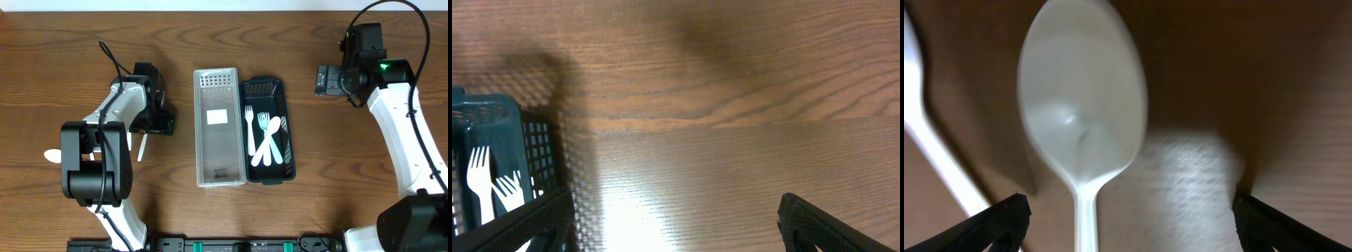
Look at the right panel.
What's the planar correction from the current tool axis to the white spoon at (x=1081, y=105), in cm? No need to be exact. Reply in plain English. The horizontal and vertical correction to target the white spoon at (x=1081, y=105) is 1 cm left and 5 cm up.
